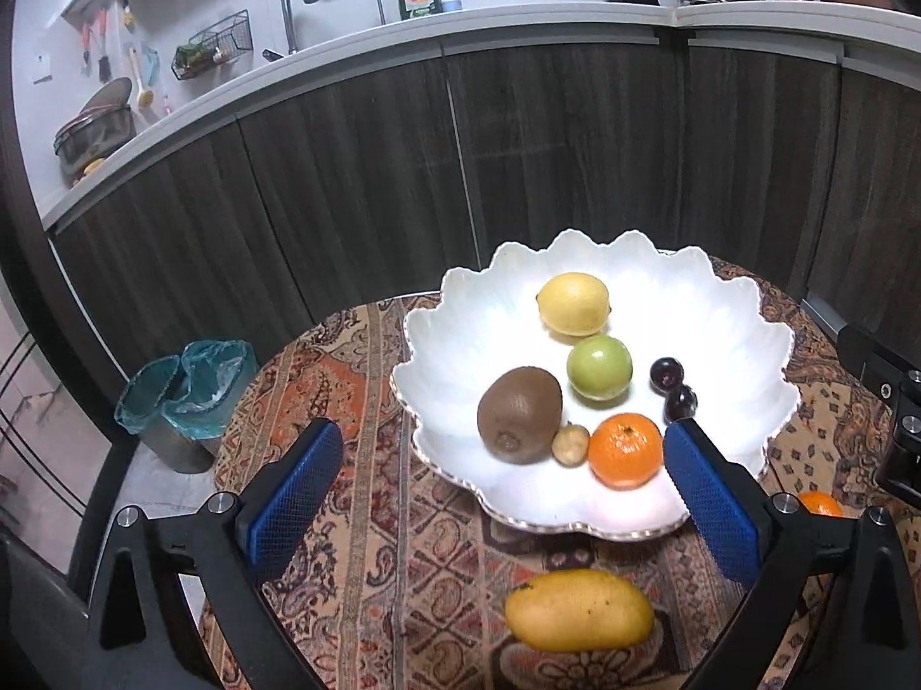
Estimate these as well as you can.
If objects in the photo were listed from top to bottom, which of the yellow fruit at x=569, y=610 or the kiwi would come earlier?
the kiwi
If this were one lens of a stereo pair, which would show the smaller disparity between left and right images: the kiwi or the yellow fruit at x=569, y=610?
the kiwi
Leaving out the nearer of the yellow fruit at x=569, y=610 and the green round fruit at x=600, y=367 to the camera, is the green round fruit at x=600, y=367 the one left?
yes
